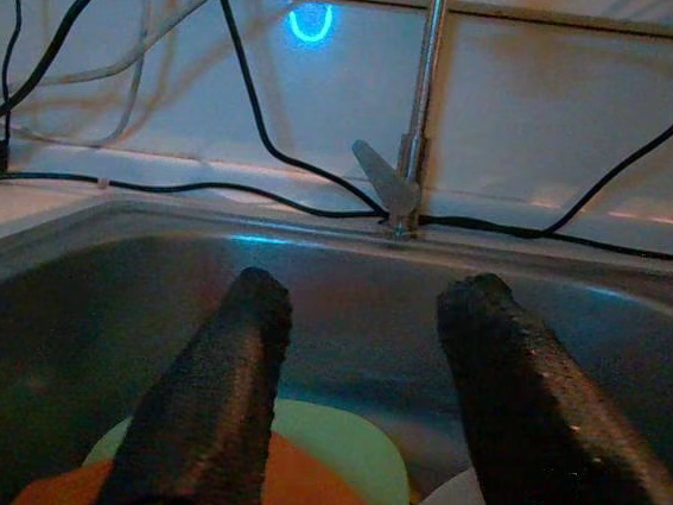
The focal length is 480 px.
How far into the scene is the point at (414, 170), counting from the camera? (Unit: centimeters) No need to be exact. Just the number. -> 41
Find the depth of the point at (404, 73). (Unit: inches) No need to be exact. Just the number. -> 17
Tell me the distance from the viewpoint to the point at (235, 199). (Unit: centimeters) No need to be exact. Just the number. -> 47
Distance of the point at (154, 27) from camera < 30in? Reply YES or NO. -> YES
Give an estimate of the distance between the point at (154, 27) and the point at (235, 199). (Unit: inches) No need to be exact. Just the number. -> 7
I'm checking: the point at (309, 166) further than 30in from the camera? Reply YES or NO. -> NO
